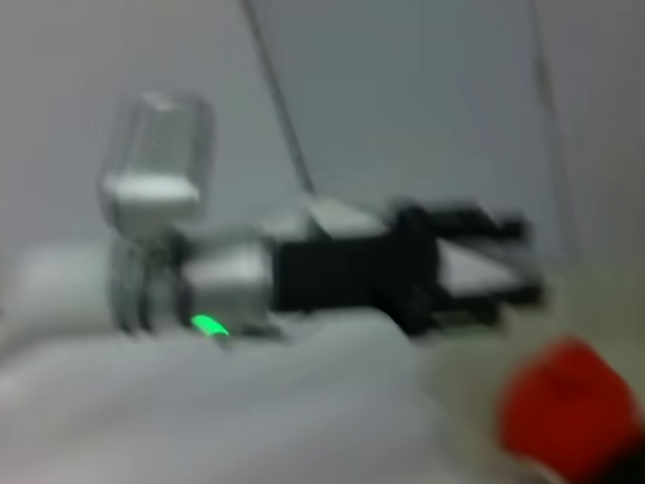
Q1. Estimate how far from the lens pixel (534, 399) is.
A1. The camera is 0.481 m from pixel (534, 399).

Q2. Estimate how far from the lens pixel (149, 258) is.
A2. The camera is 0.416 m from pixel (149, 258).

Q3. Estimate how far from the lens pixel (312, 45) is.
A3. The camera is 0.792 m from pixel (312, 45).

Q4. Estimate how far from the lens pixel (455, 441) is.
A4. The camera is 0.504 m from pixel (455, 441).

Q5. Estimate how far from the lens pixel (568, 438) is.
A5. The camera is 0.456 m from pixel (568, 438).

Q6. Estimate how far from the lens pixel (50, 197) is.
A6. The camera is 0.795 m from pixel (50, 197).

